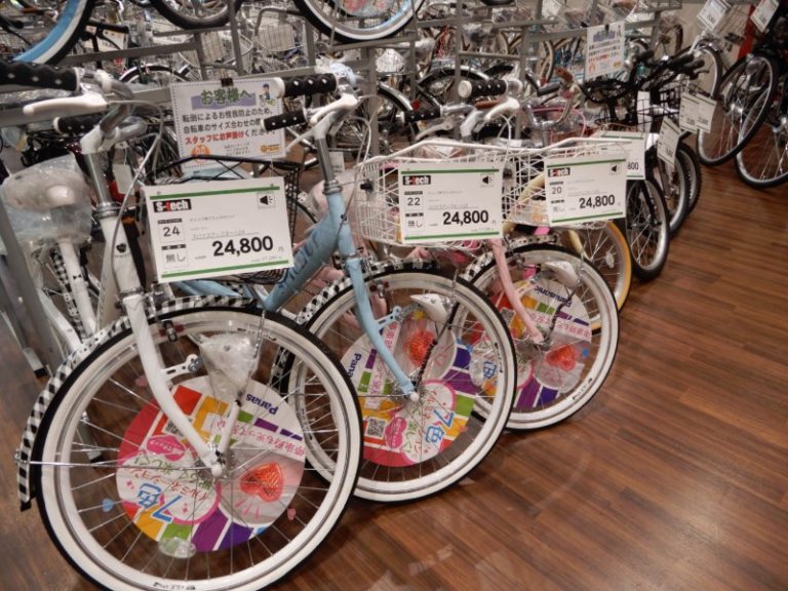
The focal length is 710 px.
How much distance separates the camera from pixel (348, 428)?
5.2 ft

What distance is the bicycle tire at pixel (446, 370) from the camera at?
5.9 ft

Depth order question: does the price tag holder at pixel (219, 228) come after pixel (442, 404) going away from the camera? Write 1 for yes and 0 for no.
0

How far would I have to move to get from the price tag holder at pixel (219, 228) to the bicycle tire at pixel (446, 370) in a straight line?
2.4 ft

